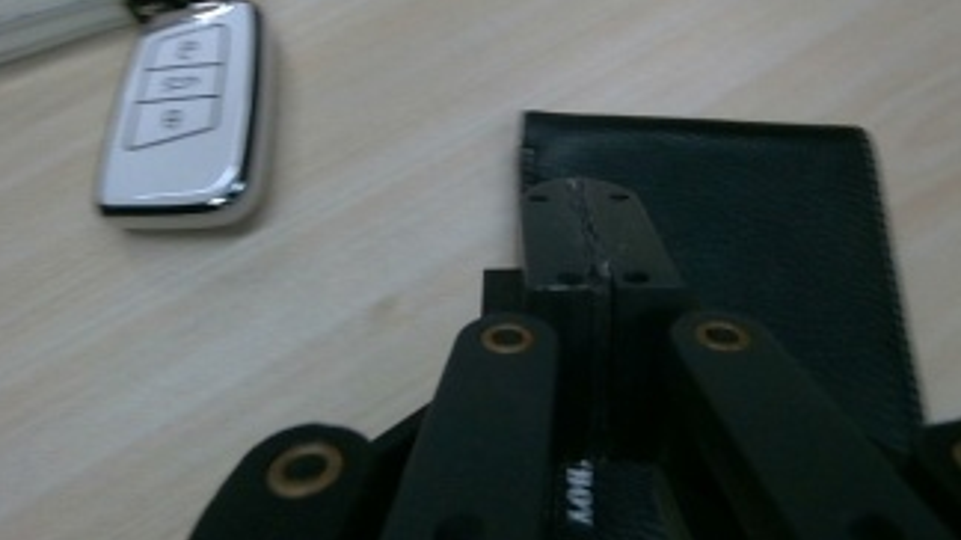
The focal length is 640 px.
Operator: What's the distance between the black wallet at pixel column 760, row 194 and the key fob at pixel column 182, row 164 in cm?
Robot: 15.0 cm.
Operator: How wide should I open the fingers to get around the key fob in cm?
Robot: 4.0 cm.
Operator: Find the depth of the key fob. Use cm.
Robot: 16.2 cm.
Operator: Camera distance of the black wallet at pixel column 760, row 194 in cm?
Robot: 16.9 cm.
